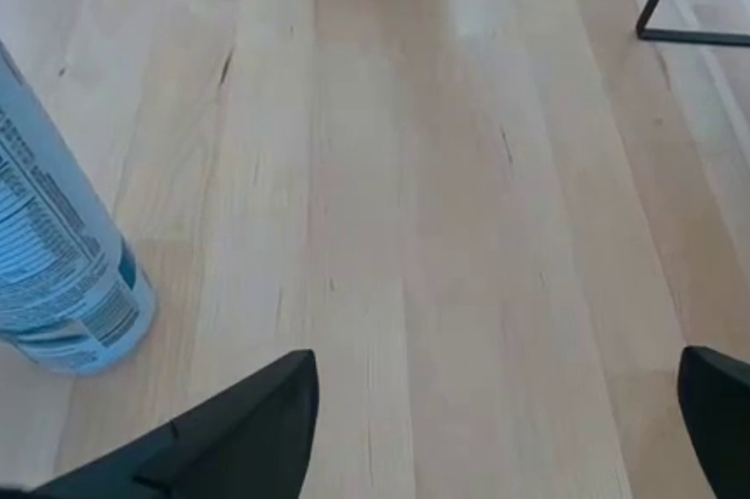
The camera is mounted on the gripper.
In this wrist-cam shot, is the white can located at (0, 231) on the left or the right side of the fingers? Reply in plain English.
The white can located at (0, 231) lies to the gripper's left.
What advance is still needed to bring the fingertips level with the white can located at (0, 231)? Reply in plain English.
Depth-wise, along the approach, the white can located at (0, 231) lies in front of the fingers by 0.056 meters.
